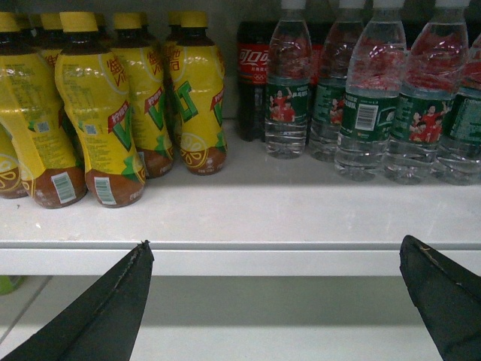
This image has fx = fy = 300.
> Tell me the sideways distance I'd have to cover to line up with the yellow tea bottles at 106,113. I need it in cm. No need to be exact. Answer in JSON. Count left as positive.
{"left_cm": 15}
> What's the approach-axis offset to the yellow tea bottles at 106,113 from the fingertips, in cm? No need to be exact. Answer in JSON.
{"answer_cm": 22}
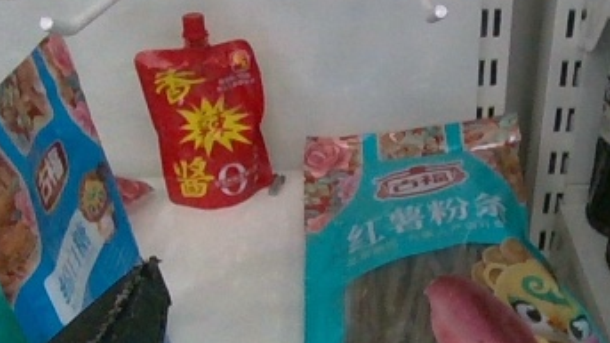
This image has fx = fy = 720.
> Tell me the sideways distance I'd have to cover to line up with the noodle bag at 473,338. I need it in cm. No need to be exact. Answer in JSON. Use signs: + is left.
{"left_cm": -4}
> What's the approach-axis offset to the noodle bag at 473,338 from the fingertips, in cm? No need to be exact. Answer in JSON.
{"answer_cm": 24}
